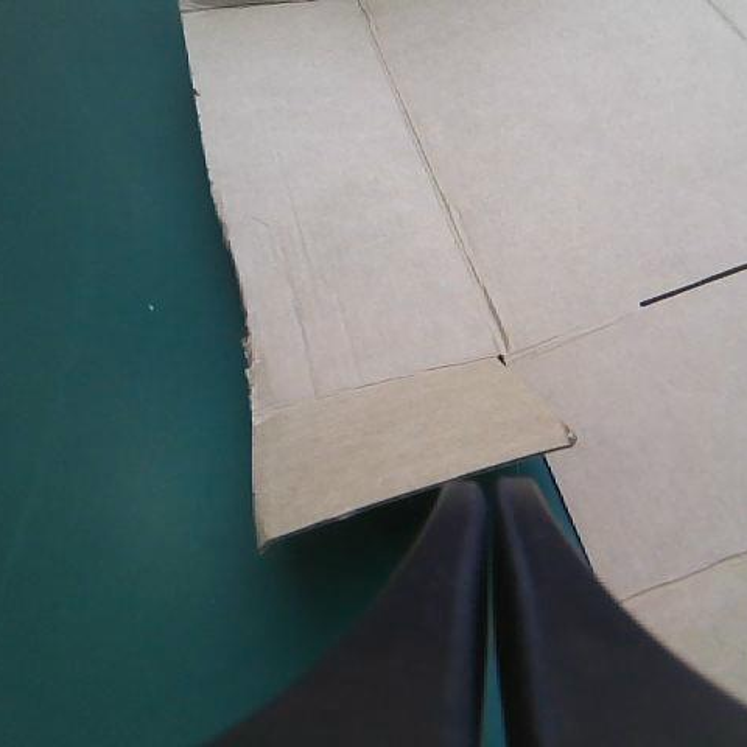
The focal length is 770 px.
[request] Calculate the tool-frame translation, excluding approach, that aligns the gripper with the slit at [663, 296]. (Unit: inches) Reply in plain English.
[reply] The alignment correction needed for the slit at [663, 296] in the tool frame is 2.9 inches to the right and 0.9 inches down.
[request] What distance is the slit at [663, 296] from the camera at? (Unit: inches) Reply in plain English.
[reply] Close to 12.2 inches.
